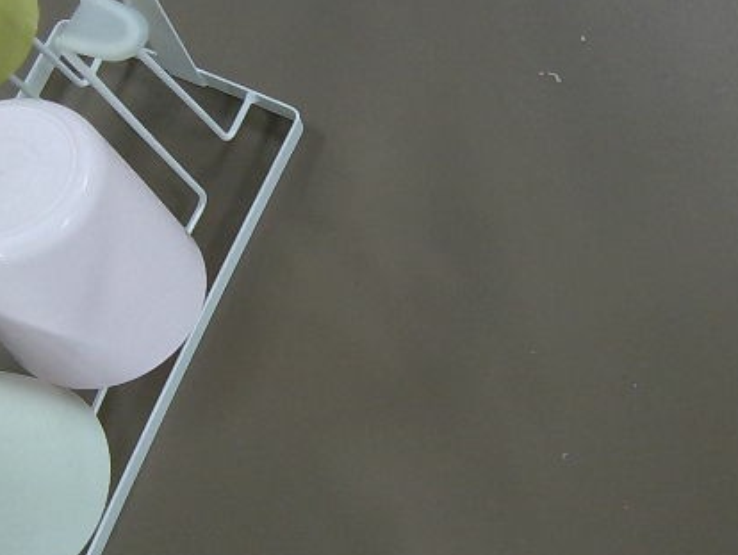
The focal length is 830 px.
* **camera range to the spot at pixel <287, 165> (m):** 0.412
* **the spot at pixel <287, 165> ↔ the spot at pixel <487, 175> distance (m):** 0.098
* **the spot at pixel <239, 168> z distance from camera (m):** 0.411
* **estimated depth of the spot at pixel <487, 175> (m):** 0.405
